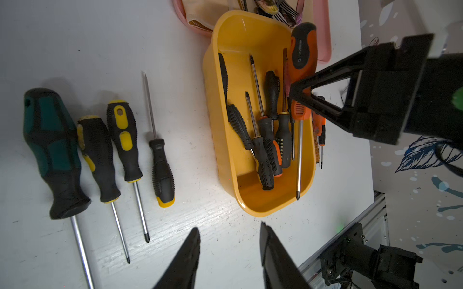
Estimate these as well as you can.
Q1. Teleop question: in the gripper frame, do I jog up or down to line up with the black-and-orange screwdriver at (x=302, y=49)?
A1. up

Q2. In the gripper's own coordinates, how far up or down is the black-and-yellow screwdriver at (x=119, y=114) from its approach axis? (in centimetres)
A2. 3.6 up

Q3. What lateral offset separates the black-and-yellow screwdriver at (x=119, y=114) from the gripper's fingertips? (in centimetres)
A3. 11.2 to the left

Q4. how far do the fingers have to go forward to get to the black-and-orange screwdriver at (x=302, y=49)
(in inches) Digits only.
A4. 4.9

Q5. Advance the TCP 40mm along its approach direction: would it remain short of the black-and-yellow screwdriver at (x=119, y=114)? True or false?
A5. True

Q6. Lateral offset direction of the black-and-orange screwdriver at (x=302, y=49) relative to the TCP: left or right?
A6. right

